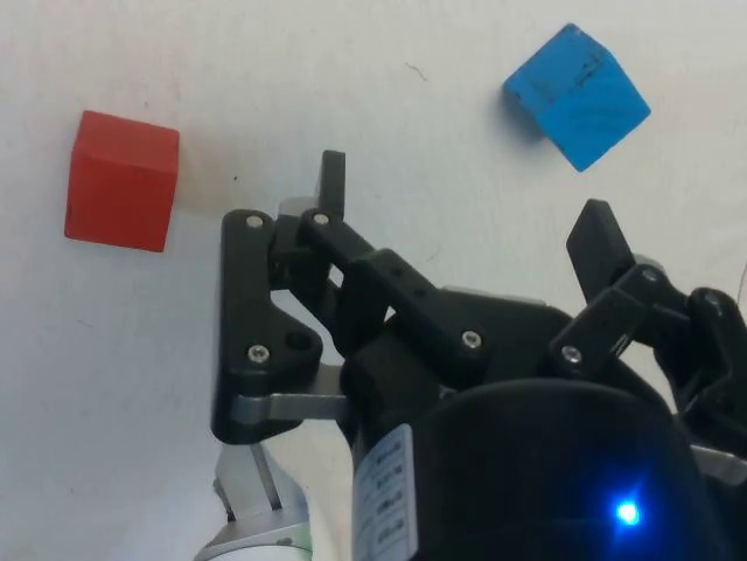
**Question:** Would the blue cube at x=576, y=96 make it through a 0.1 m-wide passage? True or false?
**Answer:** True

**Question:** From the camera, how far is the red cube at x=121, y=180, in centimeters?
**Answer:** Around 35.0 cm

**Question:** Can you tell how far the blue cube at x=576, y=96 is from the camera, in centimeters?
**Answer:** Around 37.1 cm

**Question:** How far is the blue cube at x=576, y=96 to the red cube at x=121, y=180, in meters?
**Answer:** Around 0.234 m

